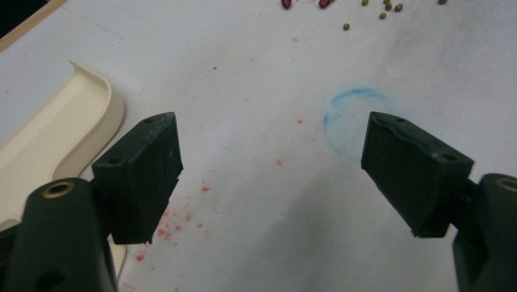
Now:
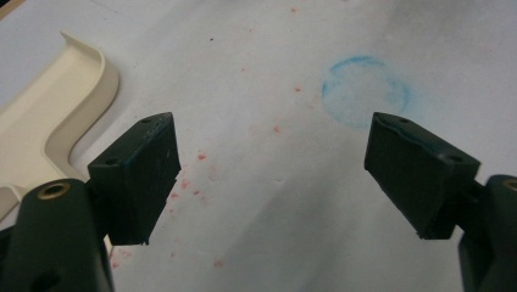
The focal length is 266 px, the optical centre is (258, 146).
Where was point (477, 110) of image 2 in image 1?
[477, 146]
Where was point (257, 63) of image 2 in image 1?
[260, 94]
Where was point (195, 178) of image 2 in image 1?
[199, 210]
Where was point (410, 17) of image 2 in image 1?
[409, 49]
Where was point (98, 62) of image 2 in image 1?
[105, 90]
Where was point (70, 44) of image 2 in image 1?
[77, 71]
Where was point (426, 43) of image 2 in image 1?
[425, 76]
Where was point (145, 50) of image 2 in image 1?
[150, 78]
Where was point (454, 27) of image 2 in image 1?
[452, 60]
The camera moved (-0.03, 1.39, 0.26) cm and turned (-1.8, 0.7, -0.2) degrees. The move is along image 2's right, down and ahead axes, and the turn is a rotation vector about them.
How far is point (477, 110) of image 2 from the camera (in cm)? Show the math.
Match in image 1: (477, 146)
Lens distortion: small
Corrected for the turn = (477, 146) rotated by (1.8, -0.7, 0.2) degrees = (472, 138)
Parallax in y = 138 - 110 = 28 px
Pixels from centre = 138 - 146 = -8 px
Depth = (focal length * move down - pixels from centre * move ahead) / parallax = (266 * 1.39 - (-8) * 0.26) / 28 = (369.74 - (-2.08)) / 28 = 371.82 / 28 = 13.3 cm
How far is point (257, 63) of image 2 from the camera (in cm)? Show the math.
Match in image 1: (260, 94)
Lens distortion: small
Corrected for the turn = (260, 94) rotated by (1.8, -0.7, 0.2) degrees = (257, 85)
Parallax in y = 85 - 63 = 22 px
Pixels from centre = 85 - 146 = -61 px
Depth = (focal length * move down - pixels from centre * move ahead) / parallax = (266 * 1.39 - (-61) * 0.26) / 22 = (369.74 - (-15.86)) / 22 = 385.6 / 22 = 17.5 cm
